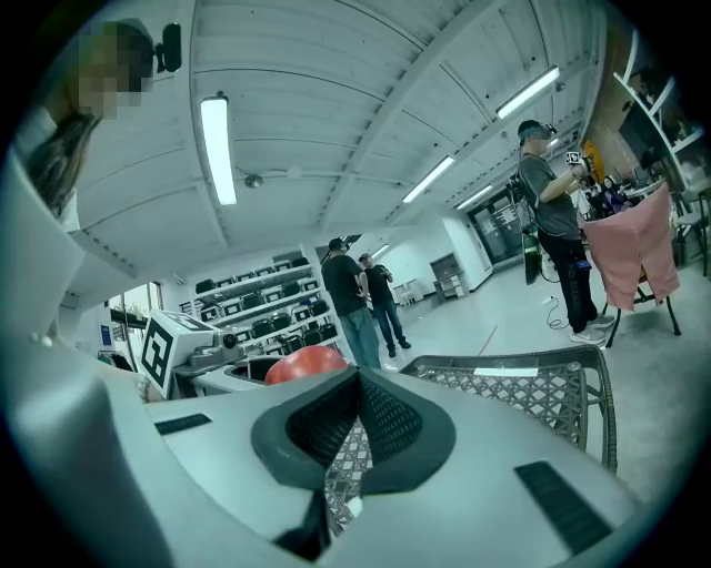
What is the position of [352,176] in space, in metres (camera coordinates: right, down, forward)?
(-0.089, -1.605, 2.228)

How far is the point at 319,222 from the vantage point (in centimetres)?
342.4

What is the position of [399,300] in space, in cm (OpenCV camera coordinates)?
(133.6, 50.5, 537.9)

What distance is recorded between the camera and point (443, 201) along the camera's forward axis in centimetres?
450.0

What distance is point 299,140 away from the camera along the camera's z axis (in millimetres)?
1538

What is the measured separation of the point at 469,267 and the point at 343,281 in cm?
418.6

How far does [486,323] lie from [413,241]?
349.9 cm

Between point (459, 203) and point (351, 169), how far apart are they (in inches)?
160.57

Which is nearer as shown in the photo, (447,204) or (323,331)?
(323,331)

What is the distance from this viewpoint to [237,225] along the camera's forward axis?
94.04 inches

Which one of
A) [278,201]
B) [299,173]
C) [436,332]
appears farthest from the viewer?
[436,332]

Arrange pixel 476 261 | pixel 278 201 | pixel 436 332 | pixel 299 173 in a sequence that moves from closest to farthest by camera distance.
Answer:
1. pixel 299 173
2. pixel 278 201
3. pixel 436 332
4. pixel 476 261

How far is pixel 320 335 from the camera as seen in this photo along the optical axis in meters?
2.588

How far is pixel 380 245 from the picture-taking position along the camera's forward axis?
5.297 metres

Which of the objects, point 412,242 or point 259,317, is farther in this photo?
point 412,242

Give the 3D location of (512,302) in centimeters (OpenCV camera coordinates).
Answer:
(253.6, 28.9, 217.0)

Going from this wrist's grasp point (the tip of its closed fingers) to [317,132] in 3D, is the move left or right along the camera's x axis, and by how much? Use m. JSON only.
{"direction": "left", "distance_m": 0.478}

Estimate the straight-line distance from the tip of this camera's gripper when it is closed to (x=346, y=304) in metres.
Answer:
1.689

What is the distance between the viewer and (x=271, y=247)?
2.935 m

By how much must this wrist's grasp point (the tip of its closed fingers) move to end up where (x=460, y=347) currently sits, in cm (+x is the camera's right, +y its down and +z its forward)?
(126.9, 73.1, 170.9)

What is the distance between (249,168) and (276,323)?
2.141m

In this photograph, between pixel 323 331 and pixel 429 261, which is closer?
pixel 323 331

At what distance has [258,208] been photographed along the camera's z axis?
228.8cm

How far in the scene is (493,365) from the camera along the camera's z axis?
382 mm

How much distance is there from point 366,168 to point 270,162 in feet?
4.826

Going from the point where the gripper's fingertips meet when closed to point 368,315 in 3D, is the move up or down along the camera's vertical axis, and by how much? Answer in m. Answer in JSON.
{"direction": "down", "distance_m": 0.286}

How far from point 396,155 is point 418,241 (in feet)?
9.696
